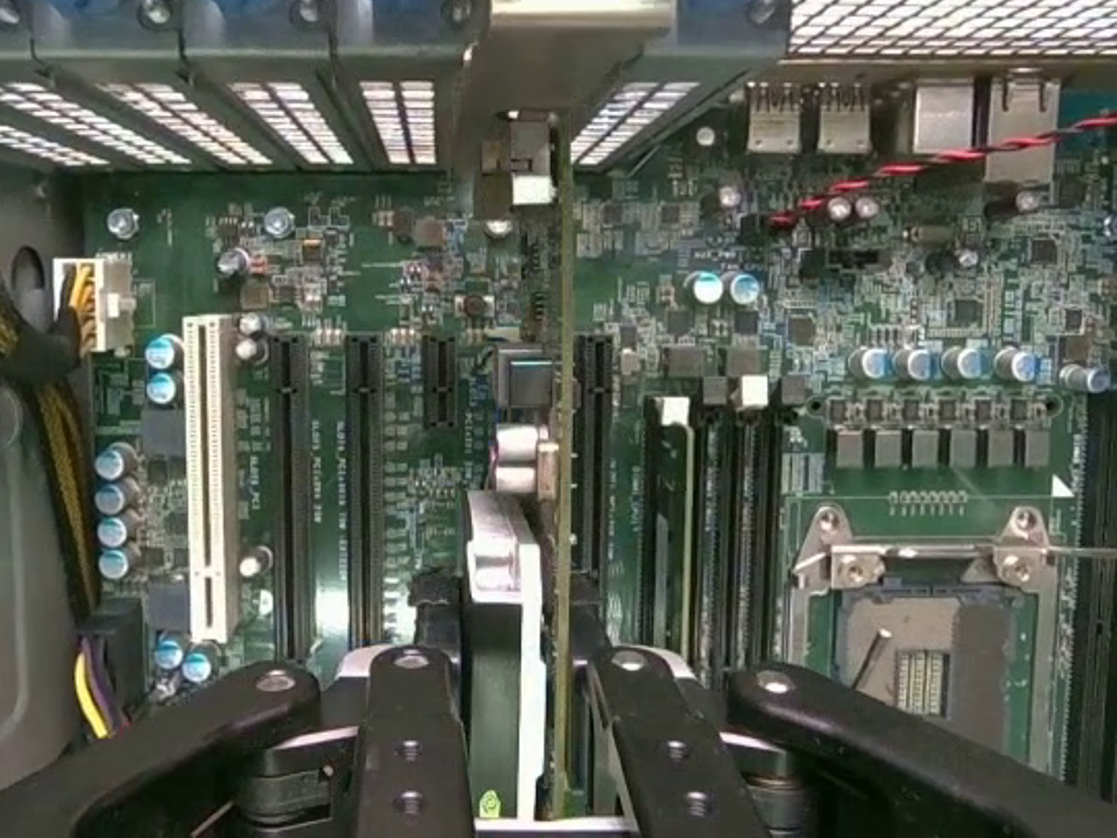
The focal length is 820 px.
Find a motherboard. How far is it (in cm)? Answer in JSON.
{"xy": [838, 414], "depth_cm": 22.4}
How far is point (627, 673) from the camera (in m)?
0.106
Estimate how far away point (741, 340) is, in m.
0.222
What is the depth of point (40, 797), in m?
0.077
